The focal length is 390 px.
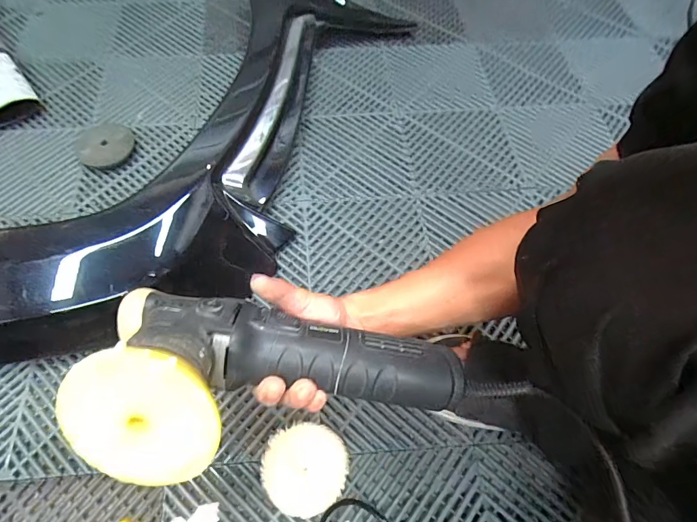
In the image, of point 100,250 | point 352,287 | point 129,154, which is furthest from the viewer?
point 129,154

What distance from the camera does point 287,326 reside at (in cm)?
33.3

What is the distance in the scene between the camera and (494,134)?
0.76 metres

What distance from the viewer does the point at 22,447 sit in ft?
1.54

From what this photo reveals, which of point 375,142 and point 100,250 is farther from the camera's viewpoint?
point 375,142

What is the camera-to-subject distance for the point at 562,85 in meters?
0.83

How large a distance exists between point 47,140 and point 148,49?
0.30 meters

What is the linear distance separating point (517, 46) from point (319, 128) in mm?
485

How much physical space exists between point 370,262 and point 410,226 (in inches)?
3.75

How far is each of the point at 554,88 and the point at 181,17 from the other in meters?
0.82

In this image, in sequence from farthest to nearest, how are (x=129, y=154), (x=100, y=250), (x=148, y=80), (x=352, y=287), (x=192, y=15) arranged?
(x=192, y=15), (x=148, y=80), (x=129, y=154), (x=352, y=287), (x=100, y=250)

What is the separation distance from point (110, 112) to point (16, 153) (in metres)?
0.18

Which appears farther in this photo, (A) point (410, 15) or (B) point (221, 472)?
(A) point (410, 15)

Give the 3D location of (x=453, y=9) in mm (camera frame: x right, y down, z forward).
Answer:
(231, -565, 903)

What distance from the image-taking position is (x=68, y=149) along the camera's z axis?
67.9 cm

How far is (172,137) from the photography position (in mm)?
711

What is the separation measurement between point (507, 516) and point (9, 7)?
1374mm

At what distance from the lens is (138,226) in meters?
0.52

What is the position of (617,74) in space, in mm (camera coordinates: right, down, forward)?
(547, -383, 858)

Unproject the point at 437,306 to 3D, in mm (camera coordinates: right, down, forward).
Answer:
(86, 45, 396)

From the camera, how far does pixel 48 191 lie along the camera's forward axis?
2.117 feet

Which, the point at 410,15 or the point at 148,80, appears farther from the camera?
the point at 410,15

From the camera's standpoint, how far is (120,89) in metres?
0.74
